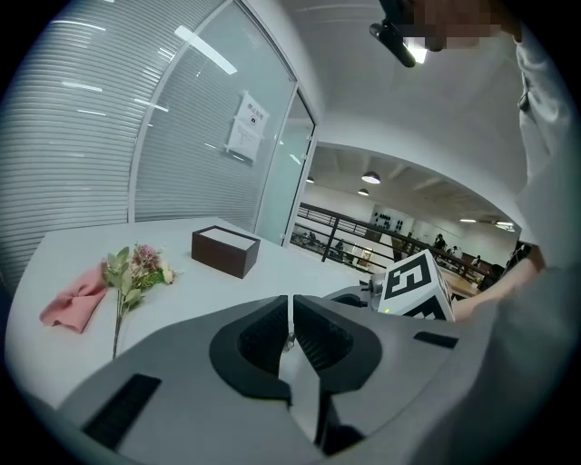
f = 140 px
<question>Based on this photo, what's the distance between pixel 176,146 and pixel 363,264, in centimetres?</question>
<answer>339.8 cm</answer>
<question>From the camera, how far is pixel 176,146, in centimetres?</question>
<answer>54.5 cm</answer>
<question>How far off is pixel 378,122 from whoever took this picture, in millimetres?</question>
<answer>1693 mm</answer>
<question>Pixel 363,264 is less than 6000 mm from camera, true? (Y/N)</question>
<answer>Y</answer>
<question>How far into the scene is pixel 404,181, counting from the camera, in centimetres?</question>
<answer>298.8 cm</answer>
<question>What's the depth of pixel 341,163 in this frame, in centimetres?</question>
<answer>349.9 cm</answer>
